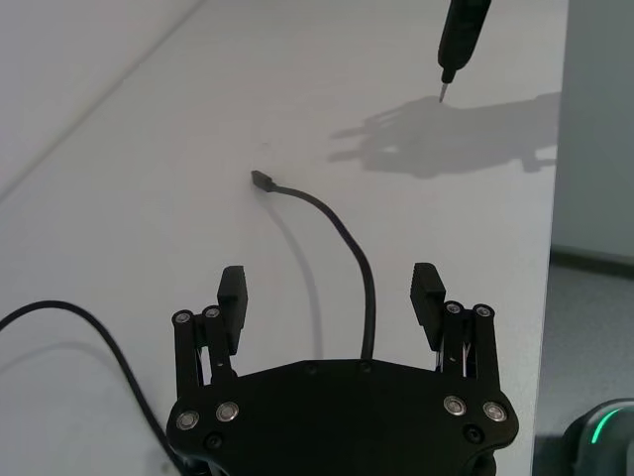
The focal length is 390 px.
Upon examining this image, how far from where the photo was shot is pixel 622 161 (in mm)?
820

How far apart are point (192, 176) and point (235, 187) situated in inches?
2.13

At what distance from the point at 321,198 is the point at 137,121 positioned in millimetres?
278

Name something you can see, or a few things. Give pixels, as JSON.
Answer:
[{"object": "data cable", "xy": [347, 238]}]

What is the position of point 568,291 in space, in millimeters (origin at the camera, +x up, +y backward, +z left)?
(-137, -1025, -669)

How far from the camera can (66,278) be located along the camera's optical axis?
1.080 feet

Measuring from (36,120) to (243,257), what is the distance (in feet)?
1.133

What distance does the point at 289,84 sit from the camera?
44.0 centimetres

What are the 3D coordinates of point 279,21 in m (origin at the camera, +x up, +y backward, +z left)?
(0.312, -0.554, 0.052)

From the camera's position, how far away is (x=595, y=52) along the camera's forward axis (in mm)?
690

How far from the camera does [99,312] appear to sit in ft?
0.996

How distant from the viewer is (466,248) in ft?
0.860

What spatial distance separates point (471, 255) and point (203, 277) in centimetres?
19.6

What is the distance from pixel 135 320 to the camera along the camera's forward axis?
11.47 inches

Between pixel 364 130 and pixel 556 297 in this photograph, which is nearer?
pixel 364 130

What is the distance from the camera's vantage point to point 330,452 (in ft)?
0.300

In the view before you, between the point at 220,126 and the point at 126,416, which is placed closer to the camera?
the point at 126,416
